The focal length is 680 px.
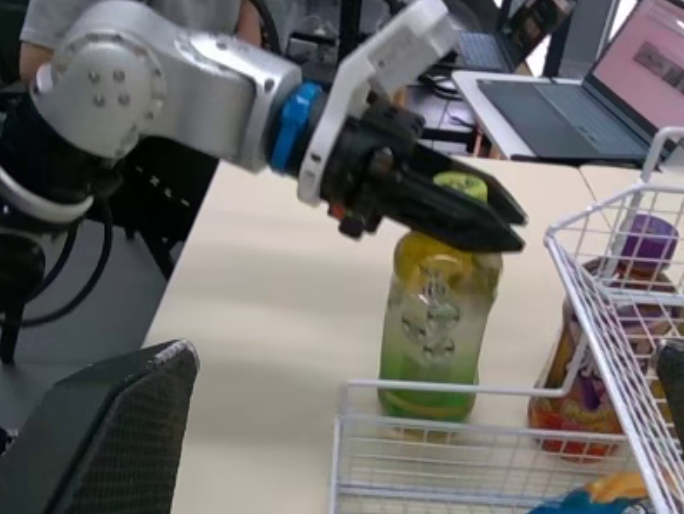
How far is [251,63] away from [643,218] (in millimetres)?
222

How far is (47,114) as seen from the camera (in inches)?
14.50

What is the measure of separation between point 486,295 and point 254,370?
7.10 inches

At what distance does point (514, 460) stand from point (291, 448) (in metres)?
0.14

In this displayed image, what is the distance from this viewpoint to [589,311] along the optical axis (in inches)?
9.70

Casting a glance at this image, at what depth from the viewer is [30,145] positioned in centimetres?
37.5

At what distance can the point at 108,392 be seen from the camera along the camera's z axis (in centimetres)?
7.5

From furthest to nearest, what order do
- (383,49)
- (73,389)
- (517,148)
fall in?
(517,148)
(383,49)
(73,389)

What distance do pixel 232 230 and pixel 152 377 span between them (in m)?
0.55

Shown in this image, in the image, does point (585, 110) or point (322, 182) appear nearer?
point (322, 182)

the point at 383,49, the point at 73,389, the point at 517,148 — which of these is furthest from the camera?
the point at 517,148

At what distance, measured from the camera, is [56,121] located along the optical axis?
36.8 cm

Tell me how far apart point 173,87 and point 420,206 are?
0.467 feet

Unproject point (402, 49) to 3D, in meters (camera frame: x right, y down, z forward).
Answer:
(0.030, -0.099, 0.333)

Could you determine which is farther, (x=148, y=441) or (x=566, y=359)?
(x=566, y=359)

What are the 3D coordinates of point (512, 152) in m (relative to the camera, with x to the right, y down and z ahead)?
(0.283, -0.172, 1.127)

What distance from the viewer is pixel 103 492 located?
69 mm

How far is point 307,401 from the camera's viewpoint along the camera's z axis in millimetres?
451

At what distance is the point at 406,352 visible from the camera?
399 mm

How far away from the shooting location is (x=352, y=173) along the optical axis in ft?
1.16

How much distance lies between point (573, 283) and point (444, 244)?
4.48 inches

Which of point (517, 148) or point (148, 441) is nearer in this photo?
point (148, 441)

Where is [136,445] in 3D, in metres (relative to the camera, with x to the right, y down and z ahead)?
(-0.023, 0.022, 0.078)
